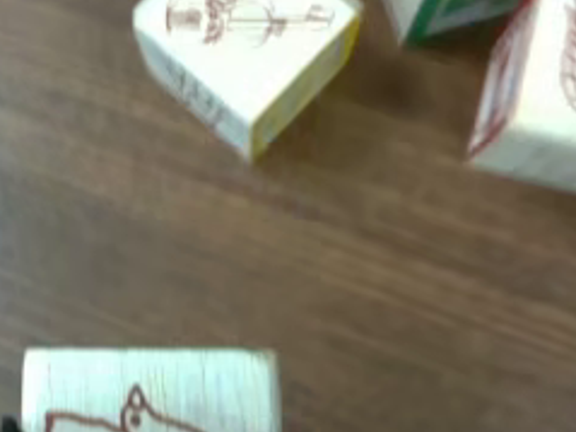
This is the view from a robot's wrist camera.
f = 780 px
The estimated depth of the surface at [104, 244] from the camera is 164 mm.
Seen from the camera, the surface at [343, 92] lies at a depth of 171 mm.
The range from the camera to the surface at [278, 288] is 164 mm.
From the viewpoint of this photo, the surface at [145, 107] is 169 mm away.
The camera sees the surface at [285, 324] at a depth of 163 mm.
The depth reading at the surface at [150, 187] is 166 mm.
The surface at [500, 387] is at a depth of 163 mm.
